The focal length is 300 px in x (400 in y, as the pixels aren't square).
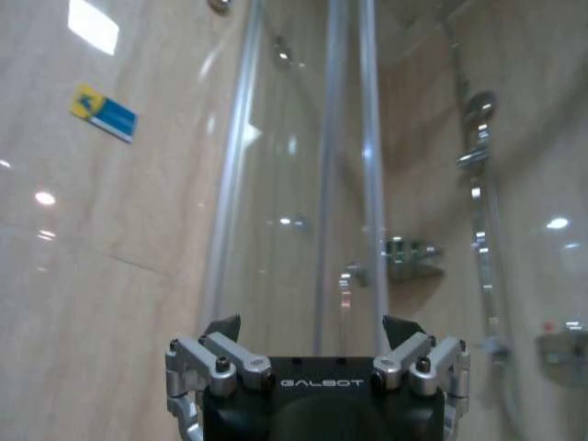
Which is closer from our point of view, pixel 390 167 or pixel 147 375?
pixel 147 375

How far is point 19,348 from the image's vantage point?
51.8 cm

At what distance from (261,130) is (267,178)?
11.6 centimetres

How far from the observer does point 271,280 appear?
0.819 m

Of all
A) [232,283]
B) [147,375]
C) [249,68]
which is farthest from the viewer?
[249,68]

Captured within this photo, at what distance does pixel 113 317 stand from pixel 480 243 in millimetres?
1159

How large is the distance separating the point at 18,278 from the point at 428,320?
47.57 inches

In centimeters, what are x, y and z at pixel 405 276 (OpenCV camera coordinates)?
(45.7, 16.1, 124.9)

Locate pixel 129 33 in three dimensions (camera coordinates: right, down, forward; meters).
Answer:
(-0.424, -0.364, 0.762)

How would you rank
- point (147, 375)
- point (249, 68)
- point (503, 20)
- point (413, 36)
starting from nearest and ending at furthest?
point (147, 375) < point (249, 68) < point (503, 20) < point (413, 36)

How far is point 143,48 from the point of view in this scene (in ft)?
2.553

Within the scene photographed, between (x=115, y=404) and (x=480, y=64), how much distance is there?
1.548m

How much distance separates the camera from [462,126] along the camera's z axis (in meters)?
1.276

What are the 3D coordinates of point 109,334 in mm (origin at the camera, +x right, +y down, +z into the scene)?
(-371, 165, 597)

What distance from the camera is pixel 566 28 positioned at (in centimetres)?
105.9

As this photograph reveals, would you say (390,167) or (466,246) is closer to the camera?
(466,246)

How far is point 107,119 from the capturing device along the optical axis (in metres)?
0.682

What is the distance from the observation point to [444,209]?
1.246 m

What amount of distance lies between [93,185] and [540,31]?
1.514m

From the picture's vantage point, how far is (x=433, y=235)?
1.255 metres

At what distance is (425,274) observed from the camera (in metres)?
1.211

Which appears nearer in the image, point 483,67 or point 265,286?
point 265,286

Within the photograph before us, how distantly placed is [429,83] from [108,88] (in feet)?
4.491
